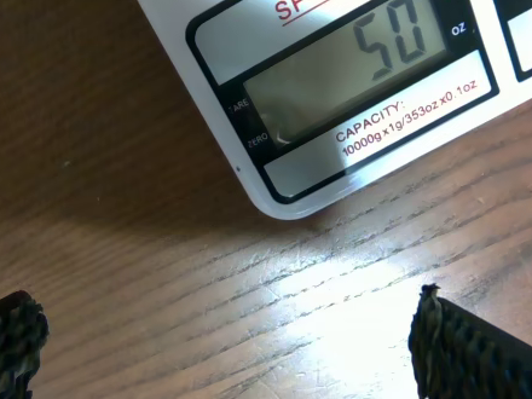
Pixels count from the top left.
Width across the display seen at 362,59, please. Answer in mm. ~19 mm
